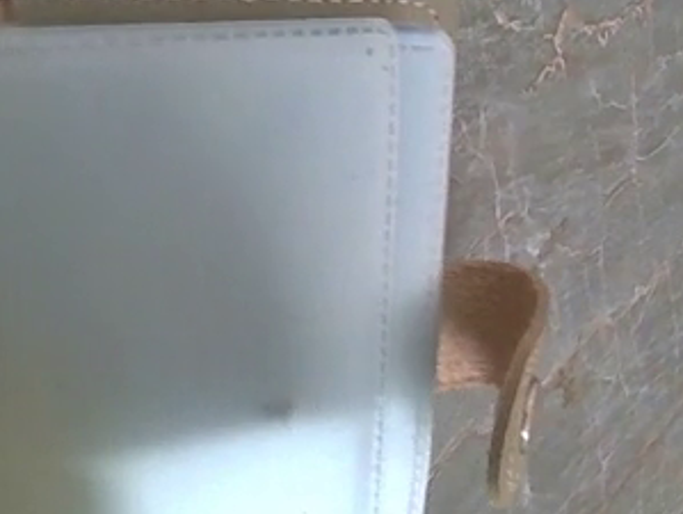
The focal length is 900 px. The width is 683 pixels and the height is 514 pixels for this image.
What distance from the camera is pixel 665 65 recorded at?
0.608 feet

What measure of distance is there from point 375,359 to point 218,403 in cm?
2.1

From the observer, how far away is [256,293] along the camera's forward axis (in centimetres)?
9.9

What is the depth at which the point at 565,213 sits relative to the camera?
0.17 metres

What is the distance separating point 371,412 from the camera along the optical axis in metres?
0.11

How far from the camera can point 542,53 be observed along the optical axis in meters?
0.15

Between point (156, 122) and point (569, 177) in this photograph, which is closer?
point (156, 122)

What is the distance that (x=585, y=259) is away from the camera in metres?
0.18

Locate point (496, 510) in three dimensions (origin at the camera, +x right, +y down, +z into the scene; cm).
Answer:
(3.1, 5.1, 18.0)

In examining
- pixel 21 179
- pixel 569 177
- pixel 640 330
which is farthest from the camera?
pixel 640 330

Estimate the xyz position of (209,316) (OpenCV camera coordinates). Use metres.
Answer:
(-0.014, 0.006, 0.097)

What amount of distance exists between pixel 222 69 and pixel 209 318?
2.7cm

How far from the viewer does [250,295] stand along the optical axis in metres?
0.10

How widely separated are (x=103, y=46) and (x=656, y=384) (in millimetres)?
179

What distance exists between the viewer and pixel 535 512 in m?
0.19

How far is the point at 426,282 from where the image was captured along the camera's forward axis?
112 millimetres

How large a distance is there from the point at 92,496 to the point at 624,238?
132mm

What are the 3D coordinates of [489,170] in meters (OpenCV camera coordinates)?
(0.025, -0.014, 0.151)

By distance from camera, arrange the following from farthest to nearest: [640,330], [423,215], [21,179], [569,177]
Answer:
1. [640,330]
2. [569,177]
3. [423,215]
4. [21,179]

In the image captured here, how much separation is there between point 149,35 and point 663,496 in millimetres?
211

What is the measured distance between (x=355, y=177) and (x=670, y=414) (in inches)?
6.51

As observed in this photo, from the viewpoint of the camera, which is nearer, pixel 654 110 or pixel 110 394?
pixel 110 394
